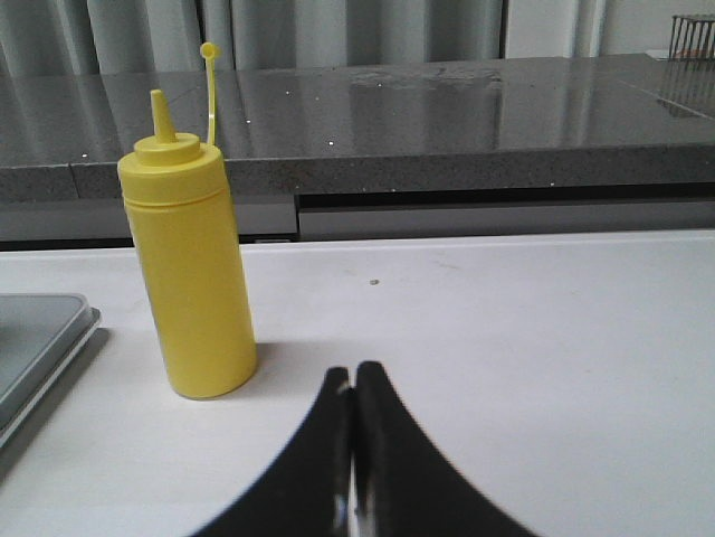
Prompt: Which direction and how far sideways to align the fingertips with the yellow bottle at (174, 184)? (in centimeters)
Response: Left by 10.0 cm

